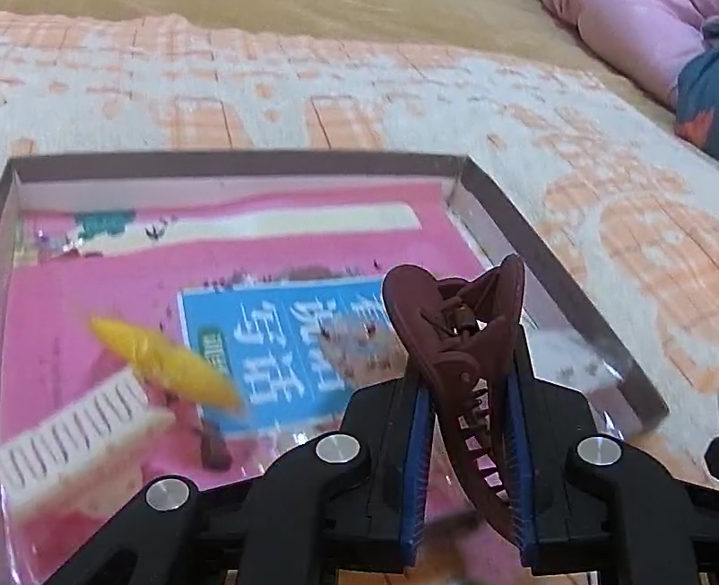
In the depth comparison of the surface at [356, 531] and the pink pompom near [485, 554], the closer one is the surface at [356, 531].
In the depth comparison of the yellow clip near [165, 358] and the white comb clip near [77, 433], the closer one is the white comb clip.
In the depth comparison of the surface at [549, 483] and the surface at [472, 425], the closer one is the surface at [549, 483].
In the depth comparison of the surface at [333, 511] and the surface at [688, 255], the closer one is the surface at [333, 511].
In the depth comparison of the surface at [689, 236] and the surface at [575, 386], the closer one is the surface at [575, 386].
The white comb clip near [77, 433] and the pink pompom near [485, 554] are 0.15 meters apart.
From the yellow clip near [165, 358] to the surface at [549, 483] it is 0.17 meters.
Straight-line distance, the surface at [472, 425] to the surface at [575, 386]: 0.16 meters.
